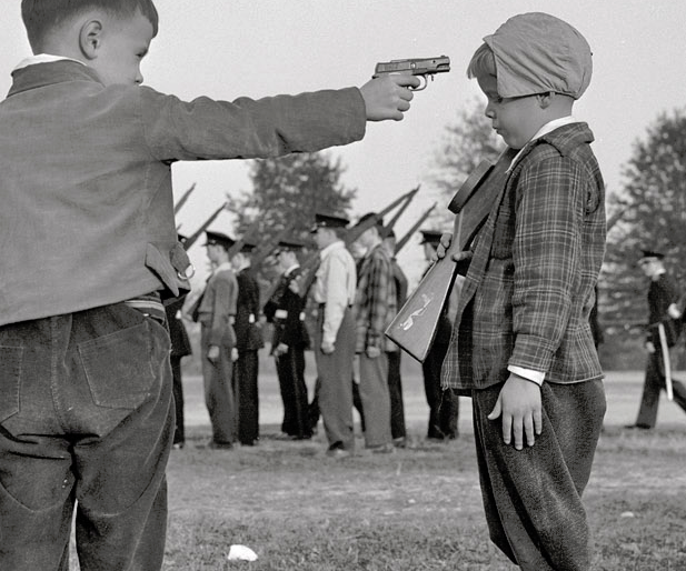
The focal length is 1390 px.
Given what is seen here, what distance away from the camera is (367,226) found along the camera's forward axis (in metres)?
14.6

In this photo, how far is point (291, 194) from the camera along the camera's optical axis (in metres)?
62.6

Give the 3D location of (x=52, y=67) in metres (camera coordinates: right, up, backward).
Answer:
(-0.72, 0.54, -3.38)

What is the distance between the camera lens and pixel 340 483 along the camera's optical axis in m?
10.6

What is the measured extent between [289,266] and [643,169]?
191 feet

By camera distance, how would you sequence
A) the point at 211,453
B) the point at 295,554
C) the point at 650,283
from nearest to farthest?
1. the point at 295,554
2. the point at 211,453
3. the point at 650,283

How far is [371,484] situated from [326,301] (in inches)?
119

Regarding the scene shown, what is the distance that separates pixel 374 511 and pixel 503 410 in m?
4.99

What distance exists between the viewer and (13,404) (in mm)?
3224

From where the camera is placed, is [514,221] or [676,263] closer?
[514,221]

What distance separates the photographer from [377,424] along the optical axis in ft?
44.2

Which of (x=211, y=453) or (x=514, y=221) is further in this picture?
(x=211, y=453)

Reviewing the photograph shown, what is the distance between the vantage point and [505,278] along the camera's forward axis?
3.93 m

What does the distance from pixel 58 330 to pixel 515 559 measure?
1.49 metres

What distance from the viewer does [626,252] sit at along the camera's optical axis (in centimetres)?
6964

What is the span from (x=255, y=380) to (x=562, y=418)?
1155cm

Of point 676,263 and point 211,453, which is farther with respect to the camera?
point 676,263

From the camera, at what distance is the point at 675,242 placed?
69377mm

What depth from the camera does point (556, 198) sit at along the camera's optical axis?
3.80 metres

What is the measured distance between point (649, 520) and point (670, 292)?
10198 mm

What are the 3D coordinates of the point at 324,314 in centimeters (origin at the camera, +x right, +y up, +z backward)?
(-18, -28, -1331)

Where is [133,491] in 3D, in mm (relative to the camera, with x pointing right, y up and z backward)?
(-498, -492, -3275)

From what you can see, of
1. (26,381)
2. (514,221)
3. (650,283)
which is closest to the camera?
(26,381)
